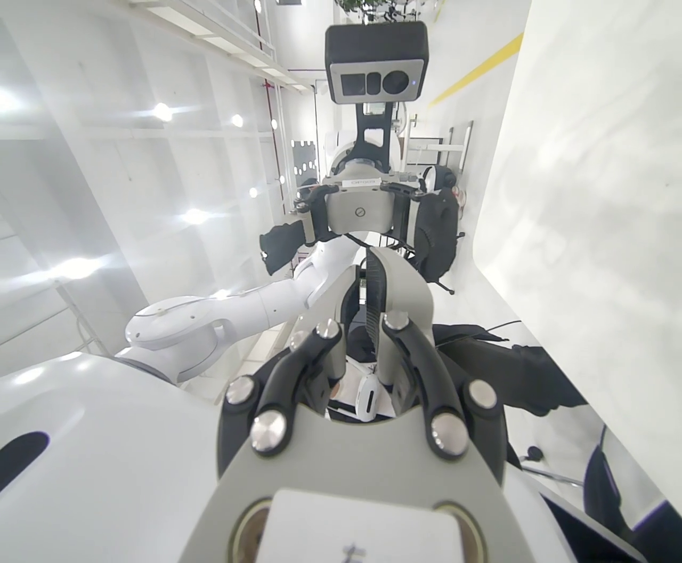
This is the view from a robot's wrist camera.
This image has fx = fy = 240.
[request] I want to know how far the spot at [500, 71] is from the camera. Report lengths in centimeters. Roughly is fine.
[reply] 188 centimetres
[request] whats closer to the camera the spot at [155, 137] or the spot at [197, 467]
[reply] The spot at [197, 467]
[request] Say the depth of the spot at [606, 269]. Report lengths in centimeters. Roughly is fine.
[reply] 21 centimetres
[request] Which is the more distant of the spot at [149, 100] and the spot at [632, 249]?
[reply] The spot at [149, 100]
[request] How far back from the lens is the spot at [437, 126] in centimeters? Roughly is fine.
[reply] 358 centimetres
